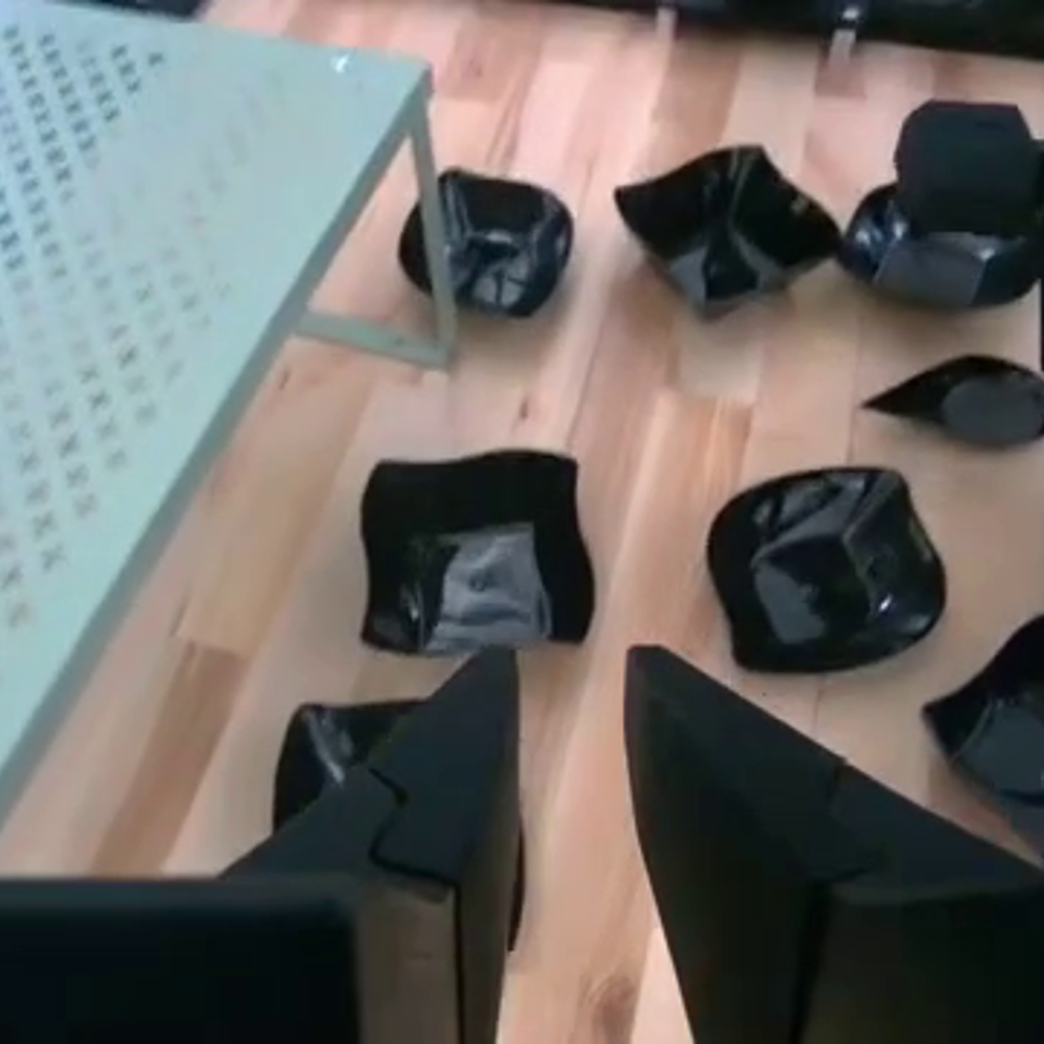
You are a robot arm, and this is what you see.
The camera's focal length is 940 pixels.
Could a parallel gripper set to 50 mm close around the glossy black teardrop-shaped mini plate @ column 827, row 578?
Options: No | Yes
Answer: No
Give me the range from the camera to the glossy black teardrop-shaped mini plate @ column 827, row 578.
Options: 232 mm | 367 mm
Answer: 367 mm
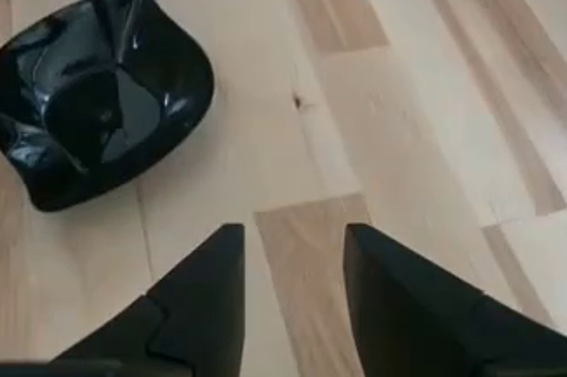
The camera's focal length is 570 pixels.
Could a parallel gripper set to 200 mm close around the small black faceted plate @ column 94, row 91?
Options: Yes | No
Answer: Yes
Give me the range from the camera to the small black faceted plate @ column 94, row 91.
Options: 346 mm | 224 mm
Answer: 224 mm
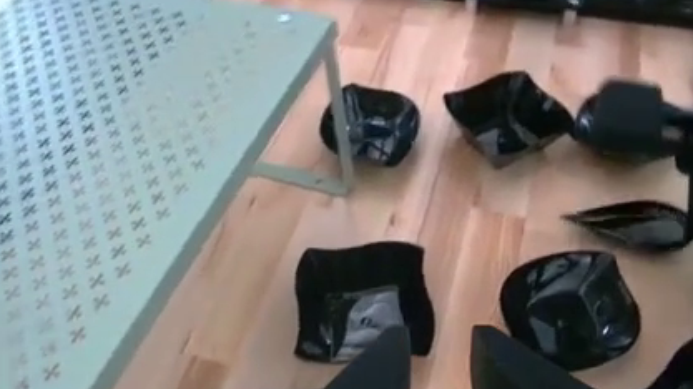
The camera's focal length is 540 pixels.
Give me the range from the camera to the glossy black teardrop-shaped mini plate @ column 643, row 223.
Options: 1285 mm | 726 mm | 2275 mm | 410 mm
Answer: 410 mm
